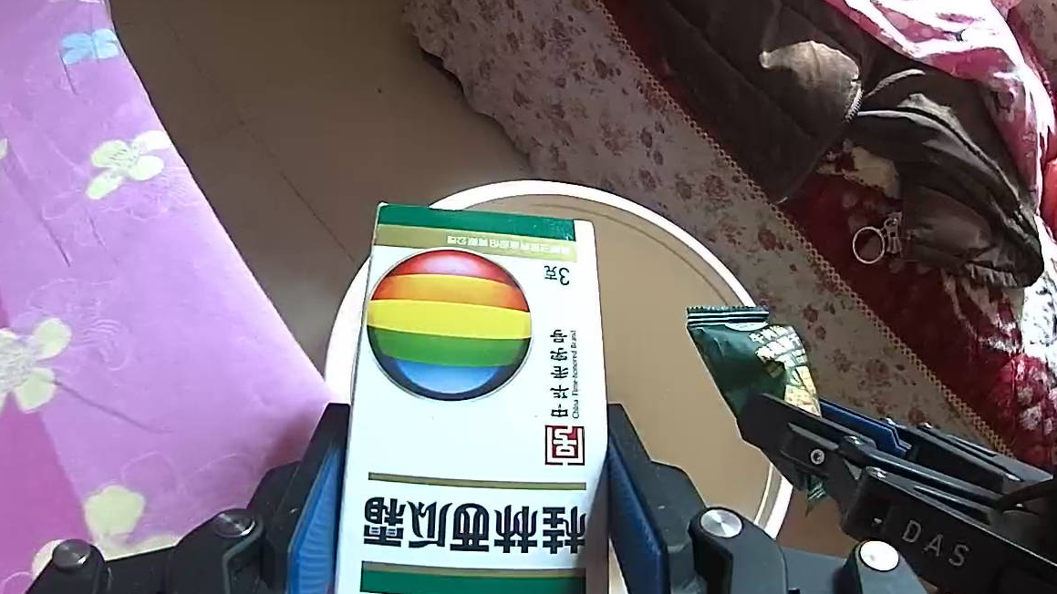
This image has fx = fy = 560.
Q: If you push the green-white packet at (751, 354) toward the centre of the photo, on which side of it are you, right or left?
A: right
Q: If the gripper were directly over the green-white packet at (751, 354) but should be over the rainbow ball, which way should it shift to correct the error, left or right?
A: left
